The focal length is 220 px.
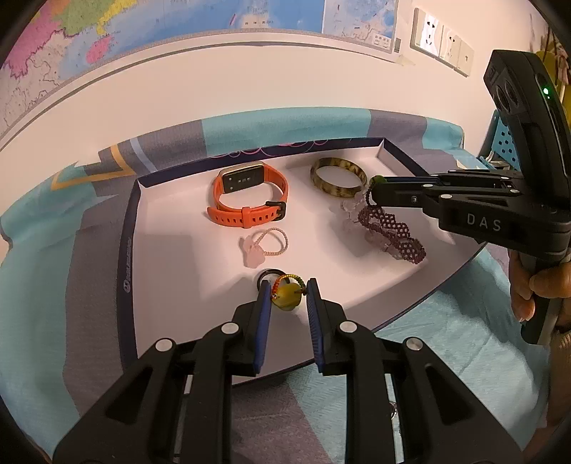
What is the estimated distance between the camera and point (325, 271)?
156 millimetres

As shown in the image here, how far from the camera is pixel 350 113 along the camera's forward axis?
0.959ft

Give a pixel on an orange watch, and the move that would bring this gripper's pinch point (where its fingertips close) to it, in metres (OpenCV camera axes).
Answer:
(250, 200), offset (-0.034, -0.062, 0.068)

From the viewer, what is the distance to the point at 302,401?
0.323 feet

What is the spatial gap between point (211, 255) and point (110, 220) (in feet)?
0.423

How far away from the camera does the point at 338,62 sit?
0.238 metres

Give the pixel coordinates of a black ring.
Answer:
[268,275]

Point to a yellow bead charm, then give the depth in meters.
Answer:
[286, 298], 0.118 meters

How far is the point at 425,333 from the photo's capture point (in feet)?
0.408

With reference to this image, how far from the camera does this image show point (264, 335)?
0.271 ft

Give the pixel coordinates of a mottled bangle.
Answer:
[337, 177]

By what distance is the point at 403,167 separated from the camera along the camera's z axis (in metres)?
0.237

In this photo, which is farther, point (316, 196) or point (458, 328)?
point (316, 196)

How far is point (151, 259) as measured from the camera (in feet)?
0.491

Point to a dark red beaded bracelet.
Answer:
[393, 236]

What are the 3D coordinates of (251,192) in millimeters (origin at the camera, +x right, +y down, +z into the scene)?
(-34, -36, 205)

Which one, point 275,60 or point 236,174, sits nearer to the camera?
point 236,174

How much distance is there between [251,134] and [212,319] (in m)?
0.221

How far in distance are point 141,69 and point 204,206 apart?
7.36 inches

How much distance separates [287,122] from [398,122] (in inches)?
8.64

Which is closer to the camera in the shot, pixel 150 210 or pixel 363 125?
pixel 150 210

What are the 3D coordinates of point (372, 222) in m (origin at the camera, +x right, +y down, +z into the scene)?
(0.070, -0.006, 0.170)
